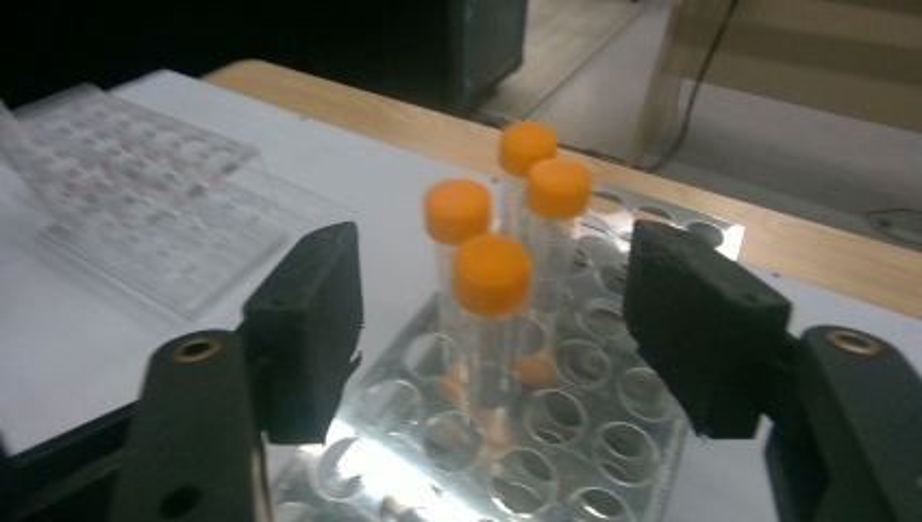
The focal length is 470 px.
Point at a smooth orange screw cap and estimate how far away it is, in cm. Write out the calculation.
Position in the image: (490, 255)
Edges: (491, 235), (491, 314)
Apparent span = 314 - 235 = 79 px
Actual span: about 2.2 cm
Depth = focal length * actual span / apparent span = 470 * 2.2 / 79 = 13.1 cm
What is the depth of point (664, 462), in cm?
14.2
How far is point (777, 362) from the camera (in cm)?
7.2
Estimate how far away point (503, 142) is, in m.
0.172
